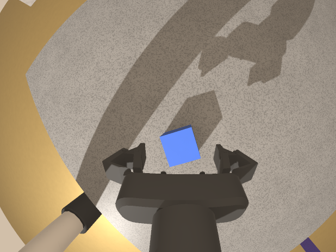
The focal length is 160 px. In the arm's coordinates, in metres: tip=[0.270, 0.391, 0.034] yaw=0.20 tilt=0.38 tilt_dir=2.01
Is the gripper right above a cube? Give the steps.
Cube: pixel (180, 146)
Spot straight below the gripper: (182, 143)
Gap right in the picture ~ -0.003 m
Gap up in the picture ~ -0.003 m
Picture right, in the arm's axes = (cos(yaw), sin(yaw)) = (cos(0.20), sin(0.20)) = (0.980, 0.199)
Picture up, in the arm's axes = (-sin(yaw), cos(yaw)) = (-0.199, 0.980)
Move = gap right * picture right + gap up * picture up = -0.003 * (0.980, 0.199) + (-0.003) * (-0.199, 0.980) = (-0.002, -0.004) m
Goal = tip + move = (0.270, 0.391) + (-0.002, -0.004) = (0.268, 0.387) m
Distance to move = sqrt((-0.002)**2 + (-0.004)**2) = 0.004 m
Lined up (within 0.02 m)? 0.004 < 0.02, so yes
